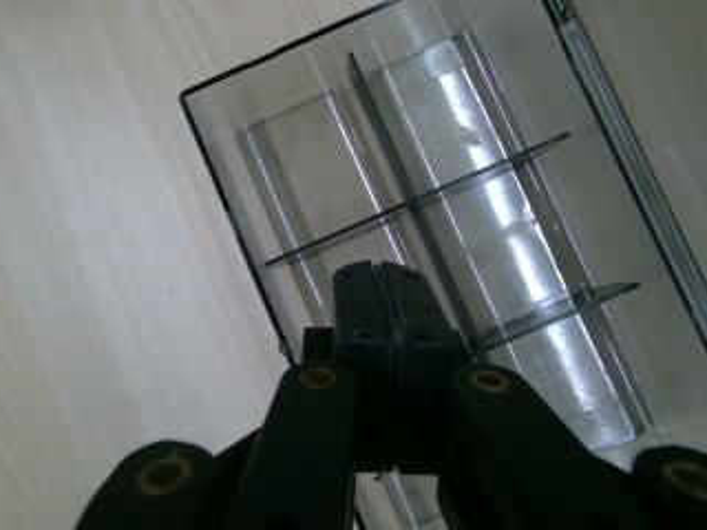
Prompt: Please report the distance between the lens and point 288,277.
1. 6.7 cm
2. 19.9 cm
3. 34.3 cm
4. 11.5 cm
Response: 2

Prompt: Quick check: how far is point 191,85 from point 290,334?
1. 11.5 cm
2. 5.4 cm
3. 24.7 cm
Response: 1

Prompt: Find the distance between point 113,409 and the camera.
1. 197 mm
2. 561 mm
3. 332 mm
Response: 1

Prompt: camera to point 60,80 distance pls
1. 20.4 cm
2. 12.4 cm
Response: 1

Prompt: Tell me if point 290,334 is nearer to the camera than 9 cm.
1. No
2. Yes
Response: 1

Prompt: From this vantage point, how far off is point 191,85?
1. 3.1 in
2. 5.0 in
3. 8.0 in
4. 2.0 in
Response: 3

